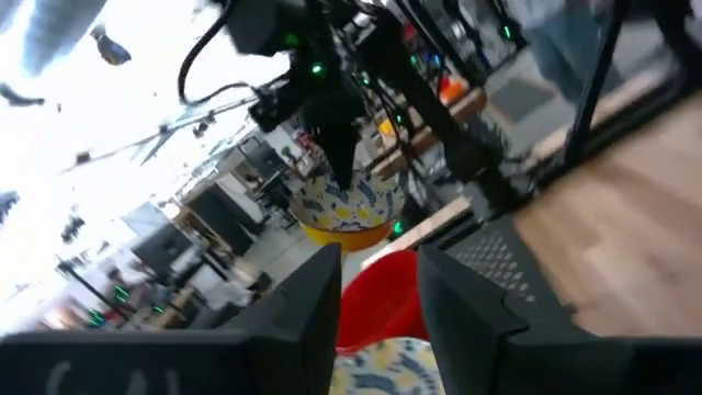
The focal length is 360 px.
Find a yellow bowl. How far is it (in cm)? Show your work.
Location: (344, 217)
Opposite edges: (296, 218), (402, 207)
Apparent size = √((402 - 296)² + (218 - 207)²) = 107 px
Real size ≈ 11.8 cm
Distance from the camera = focal length × real size / apparent size = 360 × 11.8 / 107 = 39.7 cm
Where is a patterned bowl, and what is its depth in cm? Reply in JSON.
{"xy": [391, 368], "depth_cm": 26.6}
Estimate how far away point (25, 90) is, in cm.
286.0
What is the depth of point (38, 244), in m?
3.66
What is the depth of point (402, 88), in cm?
61.9
